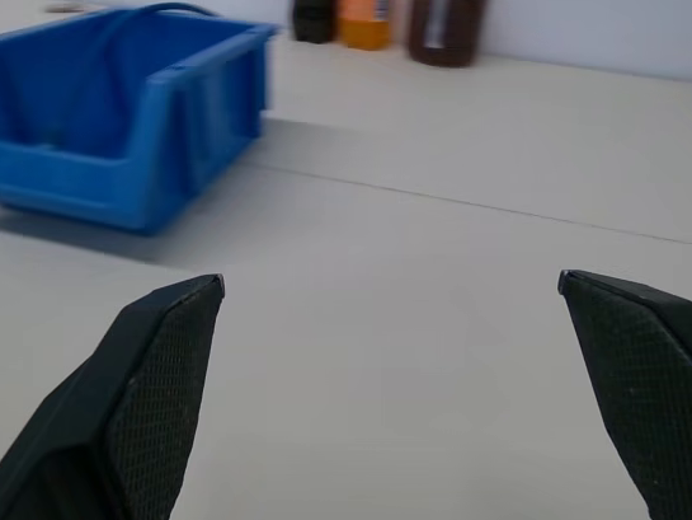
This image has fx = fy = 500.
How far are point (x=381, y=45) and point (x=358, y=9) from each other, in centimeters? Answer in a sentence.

The distance separating point (x=381, y=45) and point (x=358, y=9) is roughly 5.3 centimeters.

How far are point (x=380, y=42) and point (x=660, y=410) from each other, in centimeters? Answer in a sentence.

The distance separating point (x=380, y=42) and point (x=660, y=410) is roughly 61.9 centimeters.

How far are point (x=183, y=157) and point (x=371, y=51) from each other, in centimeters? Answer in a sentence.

The distance separating point (x=183, y=157) and point (x=371, y=51) is roughly 41.5 centimeters.

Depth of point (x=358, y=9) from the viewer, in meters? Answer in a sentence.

Looking through the camera, point (x=358, y=9) is about 0.590 meters away.

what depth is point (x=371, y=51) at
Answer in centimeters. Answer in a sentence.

Along the camera's viewing axis, point (x=371, y=51) is 61.3 centimeters out.

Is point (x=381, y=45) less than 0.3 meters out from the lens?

No.

